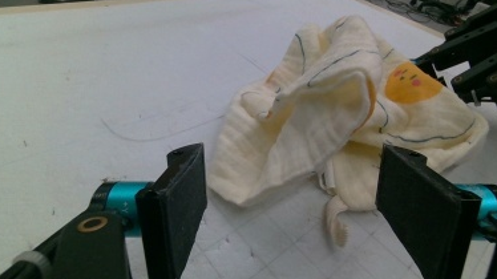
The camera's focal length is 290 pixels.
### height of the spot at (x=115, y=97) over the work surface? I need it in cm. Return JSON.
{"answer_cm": 0.0}

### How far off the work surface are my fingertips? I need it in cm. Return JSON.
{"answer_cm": 5.3}

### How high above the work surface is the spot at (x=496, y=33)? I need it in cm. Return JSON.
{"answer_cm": 7.6}

